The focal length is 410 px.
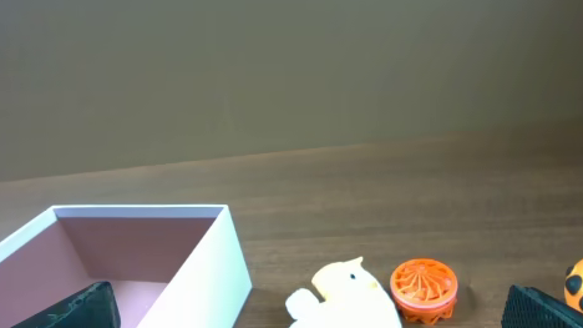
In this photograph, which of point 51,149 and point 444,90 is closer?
point 444,90

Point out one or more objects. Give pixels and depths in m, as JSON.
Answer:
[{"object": "white duck toy", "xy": [344, 324], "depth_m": 0.249}, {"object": "orange disc", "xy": [426, 287], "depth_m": 0.312}]

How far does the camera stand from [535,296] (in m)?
0.082

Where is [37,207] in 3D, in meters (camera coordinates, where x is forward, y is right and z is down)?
(0.636, -0.380, 0.065)

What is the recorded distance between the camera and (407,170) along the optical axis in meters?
0.532

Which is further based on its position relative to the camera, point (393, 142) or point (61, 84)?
point (61, 84)

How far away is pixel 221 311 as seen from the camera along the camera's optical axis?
33.3cm

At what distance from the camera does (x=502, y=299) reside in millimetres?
314

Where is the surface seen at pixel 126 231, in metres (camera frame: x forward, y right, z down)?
(0.370, -0.145, 0.059)

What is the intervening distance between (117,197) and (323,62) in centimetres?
36.1

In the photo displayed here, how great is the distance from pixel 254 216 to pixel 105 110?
13.44 inches

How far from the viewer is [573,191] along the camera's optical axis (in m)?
0.421

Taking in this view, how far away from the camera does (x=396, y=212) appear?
449 mm

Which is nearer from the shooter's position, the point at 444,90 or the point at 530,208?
the point at 530,208

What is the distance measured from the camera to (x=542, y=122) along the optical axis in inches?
22.81

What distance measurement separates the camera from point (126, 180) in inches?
26.44

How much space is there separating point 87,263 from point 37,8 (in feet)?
1.350

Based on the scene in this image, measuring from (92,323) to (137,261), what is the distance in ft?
1.047
